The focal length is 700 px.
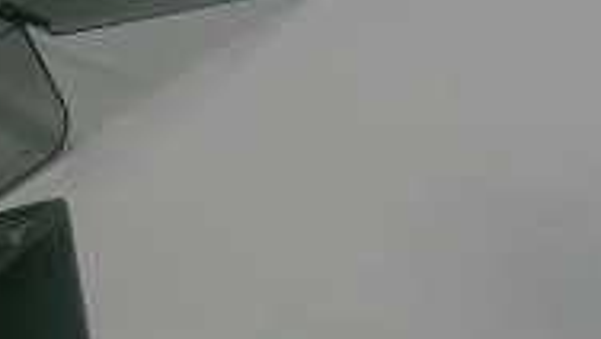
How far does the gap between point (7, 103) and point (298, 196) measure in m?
0.101

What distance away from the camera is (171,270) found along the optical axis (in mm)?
189

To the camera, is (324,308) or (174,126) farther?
(174,126)

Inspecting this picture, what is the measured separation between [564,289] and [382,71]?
0.112 metres

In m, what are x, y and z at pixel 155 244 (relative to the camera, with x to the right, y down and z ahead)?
(-0.040, 0.021, 0.199)

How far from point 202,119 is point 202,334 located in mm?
93

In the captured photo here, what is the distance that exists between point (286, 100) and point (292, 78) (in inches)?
0.53

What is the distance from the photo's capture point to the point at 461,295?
0.521 ft

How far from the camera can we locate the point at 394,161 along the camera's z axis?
0.203 m

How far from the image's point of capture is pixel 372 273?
0.561 ft

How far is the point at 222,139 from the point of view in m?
0.231

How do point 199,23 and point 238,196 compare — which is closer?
point 238,196

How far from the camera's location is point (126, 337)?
6.86 inches

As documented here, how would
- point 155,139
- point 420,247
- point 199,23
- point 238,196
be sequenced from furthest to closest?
point 199,23 → point 155,139 → point 238,196 → point 420,247

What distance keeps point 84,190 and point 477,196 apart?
122mm

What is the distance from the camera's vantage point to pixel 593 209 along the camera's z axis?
0.169m

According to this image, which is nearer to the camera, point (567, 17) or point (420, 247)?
point (420, 247)

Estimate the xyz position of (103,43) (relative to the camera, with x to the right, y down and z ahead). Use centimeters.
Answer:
(-8.1, -5.2, 30.5)

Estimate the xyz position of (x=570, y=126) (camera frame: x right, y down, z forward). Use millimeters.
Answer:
(79, -13, 197)

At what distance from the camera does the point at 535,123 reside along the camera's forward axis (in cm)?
20.1

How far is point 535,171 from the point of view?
0.608 ft

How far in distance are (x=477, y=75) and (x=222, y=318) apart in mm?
117

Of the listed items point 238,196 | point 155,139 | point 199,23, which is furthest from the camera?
point 199,23
